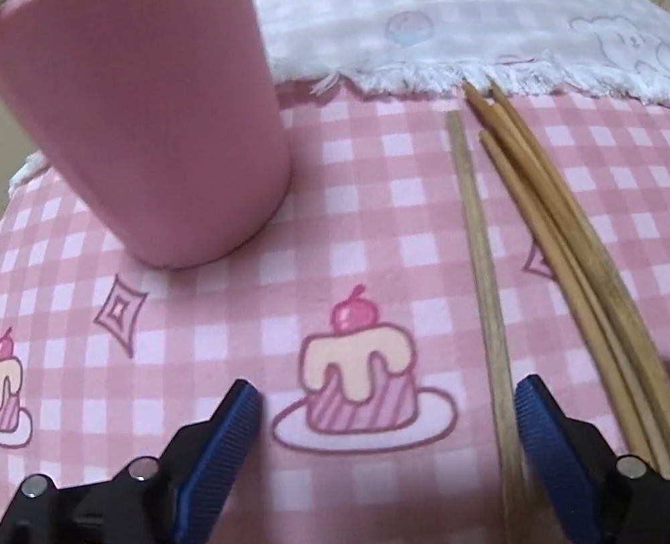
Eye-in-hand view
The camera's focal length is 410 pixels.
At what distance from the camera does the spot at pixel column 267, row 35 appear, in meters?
0.202 meters
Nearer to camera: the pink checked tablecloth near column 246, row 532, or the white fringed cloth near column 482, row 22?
the pink checked tablecloth
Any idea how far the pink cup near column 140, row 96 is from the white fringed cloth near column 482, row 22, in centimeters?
19.5 centimeters
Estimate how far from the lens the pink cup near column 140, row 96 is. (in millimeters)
81 millimeters
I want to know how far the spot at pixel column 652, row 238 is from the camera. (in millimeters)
129 millimeters
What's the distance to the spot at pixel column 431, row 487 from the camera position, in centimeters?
10.5 centimeters
